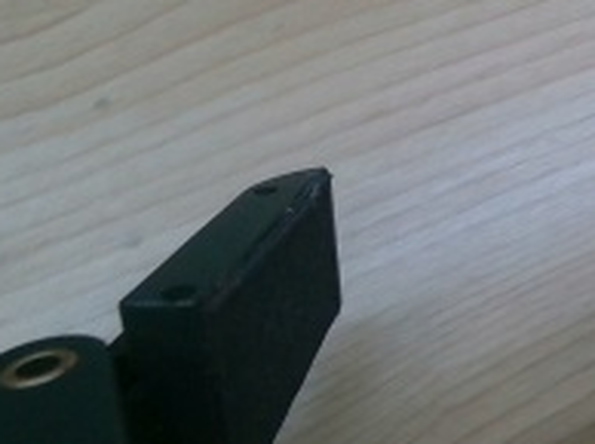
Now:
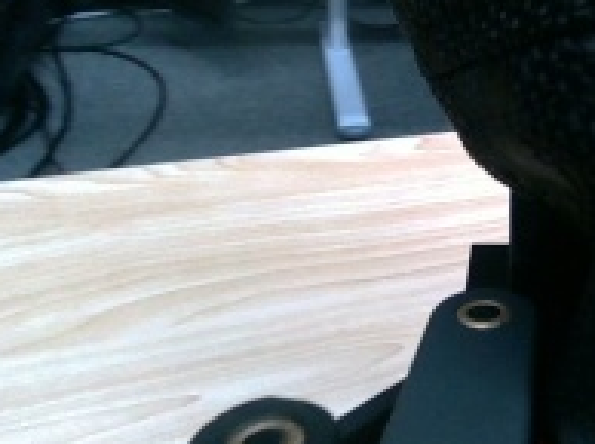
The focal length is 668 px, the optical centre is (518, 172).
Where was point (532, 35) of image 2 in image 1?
moved
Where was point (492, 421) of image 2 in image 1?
on the gripper
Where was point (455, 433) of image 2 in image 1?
on the gripper
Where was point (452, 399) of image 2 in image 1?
on the gripper
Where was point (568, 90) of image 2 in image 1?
moved
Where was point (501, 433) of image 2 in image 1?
on the gripper
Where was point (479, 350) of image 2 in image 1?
on the gripper
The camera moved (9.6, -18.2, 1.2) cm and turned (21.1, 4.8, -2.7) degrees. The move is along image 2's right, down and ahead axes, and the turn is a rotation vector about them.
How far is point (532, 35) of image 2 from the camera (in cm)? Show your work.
Same point in image 1: it moved, so can't triangulate
Estimated depth ≈ 6.2 cm
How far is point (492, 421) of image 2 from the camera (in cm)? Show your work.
Same point in image 1: it moves with the camera, so can't triangulate
Estimated depth ≈ 6.1 cm
